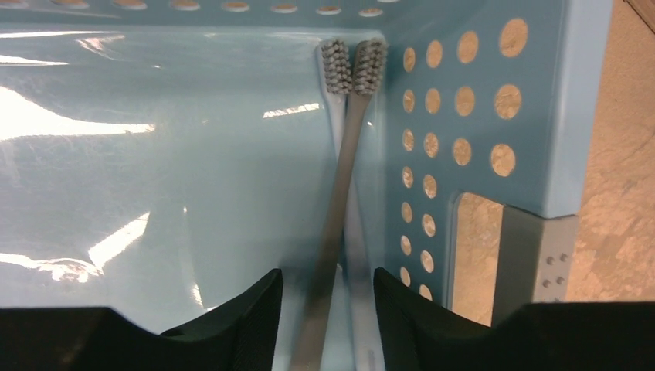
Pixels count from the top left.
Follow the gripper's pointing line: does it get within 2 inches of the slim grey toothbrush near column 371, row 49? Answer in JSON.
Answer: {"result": false}
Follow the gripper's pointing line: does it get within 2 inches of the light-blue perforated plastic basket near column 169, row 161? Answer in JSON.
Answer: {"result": false}
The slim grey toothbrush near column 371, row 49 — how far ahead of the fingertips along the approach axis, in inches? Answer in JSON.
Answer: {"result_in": 1.9}
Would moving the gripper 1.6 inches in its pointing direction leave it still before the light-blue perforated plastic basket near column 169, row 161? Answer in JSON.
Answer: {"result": false}
